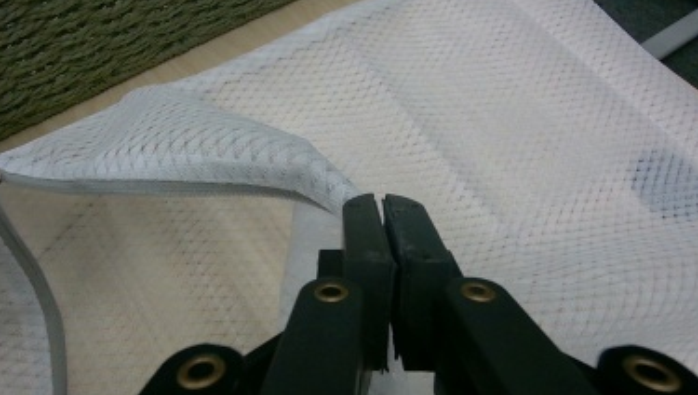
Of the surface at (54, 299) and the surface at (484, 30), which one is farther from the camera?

I'd go with the surface at (484, 30).

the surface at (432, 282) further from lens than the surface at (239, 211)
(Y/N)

N

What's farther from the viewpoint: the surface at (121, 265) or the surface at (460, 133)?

The surface at (460, 133) sits farther back.

